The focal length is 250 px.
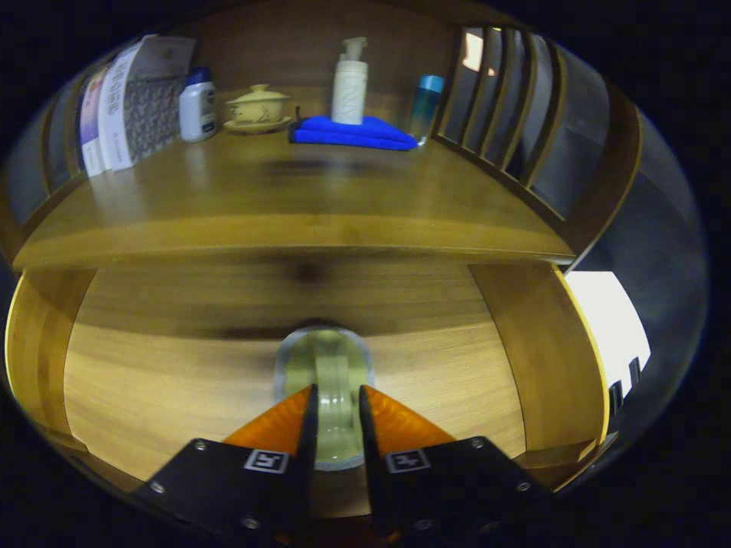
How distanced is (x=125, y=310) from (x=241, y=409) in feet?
0.561

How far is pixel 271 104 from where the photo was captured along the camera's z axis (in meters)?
0.209

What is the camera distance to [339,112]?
0.833ft

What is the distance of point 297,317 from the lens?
208mm

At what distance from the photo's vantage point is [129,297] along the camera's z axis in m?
0.172

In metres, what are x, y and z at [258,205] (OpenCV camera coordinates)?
(-0.057, -0.044, 0.123)

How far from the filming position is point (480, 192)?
0.668 feet

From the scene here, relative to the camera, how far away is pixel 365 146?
23.3cm

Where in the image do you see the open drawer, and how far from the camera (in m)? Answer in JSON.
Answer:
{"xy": [164, 365], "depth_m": 0.144}

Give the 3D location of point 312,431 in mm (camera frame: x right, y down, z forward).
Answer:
(-21, 79, 87)

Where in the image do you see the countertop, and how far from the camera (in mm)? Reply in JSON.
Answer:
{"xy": [270, 205], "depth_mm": 125}

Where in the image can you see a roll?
[325, 364]

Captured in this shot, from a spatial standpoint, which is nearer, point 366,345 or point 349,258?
point 349,258

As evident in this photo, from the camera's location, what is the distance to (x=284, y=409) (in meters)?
0.103

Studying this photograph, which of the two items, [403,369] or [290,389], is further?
[403,369]

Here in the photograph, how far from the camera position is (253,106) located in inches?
7.86

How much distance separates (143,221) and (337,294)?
0.179 metres

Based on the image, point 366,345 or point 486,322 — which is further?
point 486,322

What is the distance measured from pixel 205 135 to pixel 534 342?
17.69 inches

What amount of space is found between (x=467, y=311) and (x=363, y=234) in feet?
0.605
